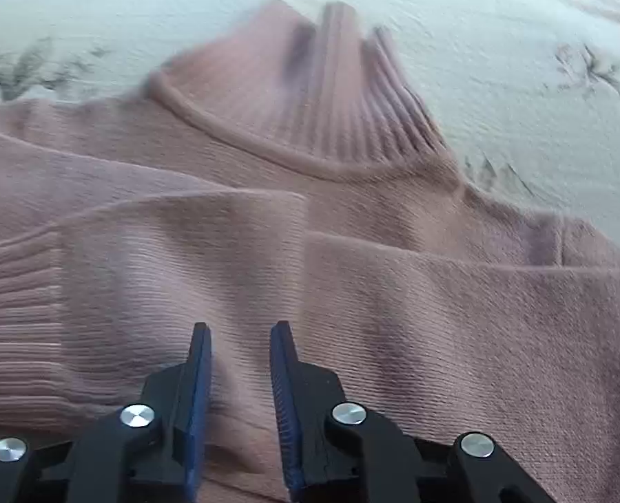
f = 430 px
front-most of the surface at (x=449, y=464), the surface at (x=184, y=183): the surface at (x=449, y=464)
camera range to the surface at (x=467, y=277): 20.4 centimeters
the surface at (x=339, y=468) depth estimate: 7.2 centimeters
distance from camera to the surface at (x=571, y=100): 27.0 centimeters
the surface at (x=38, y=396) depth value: 14.3 centimeters
